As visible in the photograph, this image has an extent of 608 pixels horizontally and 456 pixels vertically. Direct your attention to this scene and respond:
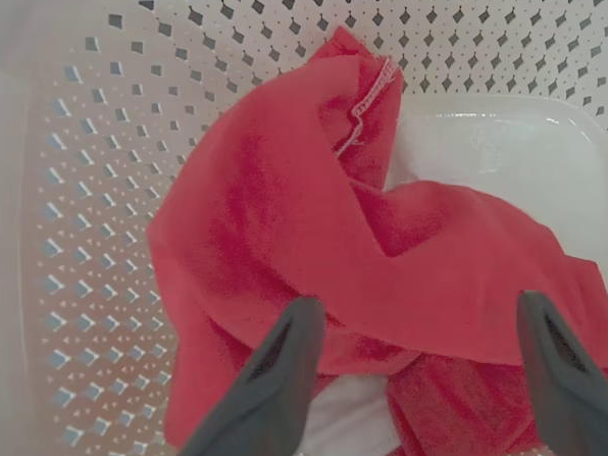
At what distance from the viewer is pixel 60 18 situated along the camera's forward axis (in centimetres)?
19.3

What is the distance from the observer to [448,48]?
9.10 inches

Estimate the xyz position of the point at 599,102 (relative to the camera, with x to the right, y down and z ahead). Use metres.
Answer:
(0.138, -0.060, 0.212)

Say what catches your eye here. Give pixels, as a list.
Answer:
- clothes (355, 242)

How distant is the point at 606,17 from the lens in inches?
7.19

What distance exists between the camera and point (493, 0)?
7.93 inches

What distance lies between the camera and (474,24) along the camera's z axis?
216 millimetres

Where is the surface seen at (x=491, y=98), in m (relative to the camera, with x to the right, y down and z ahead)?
(0.099, -0.070, 0.255)

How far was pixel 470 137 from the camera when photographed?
26.0 cm

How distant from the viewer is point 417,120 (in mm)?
264

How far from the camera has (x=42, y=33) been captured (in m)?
0.193
